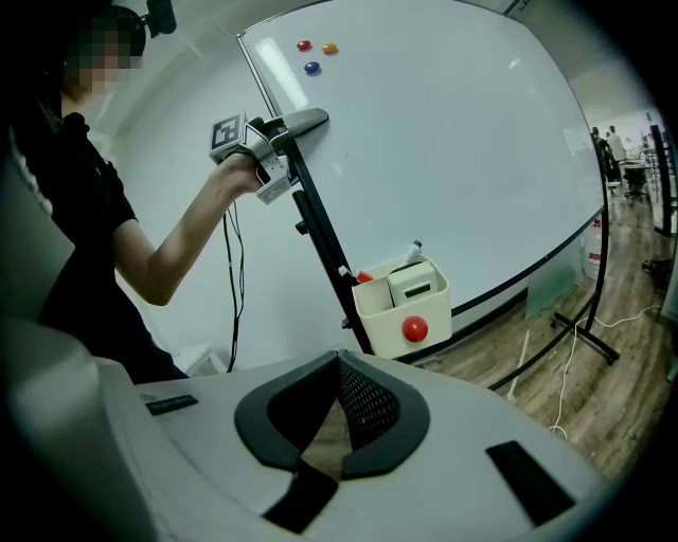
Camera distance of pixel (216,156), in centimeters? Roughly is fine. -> Close to 18cm.
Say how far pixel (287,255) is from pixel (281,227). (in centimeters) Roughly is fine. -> Roughly 17cm in a straight line.
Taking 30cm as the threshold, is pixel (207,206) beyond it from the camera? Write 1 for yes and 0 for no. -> 0
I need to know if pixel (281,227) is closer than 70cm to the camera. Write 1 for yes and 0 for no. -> 0
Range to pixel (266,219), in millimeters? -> It's roughly 870mm from the lens.
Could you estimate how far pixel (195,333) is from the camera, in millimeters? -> I'd say 984mm.
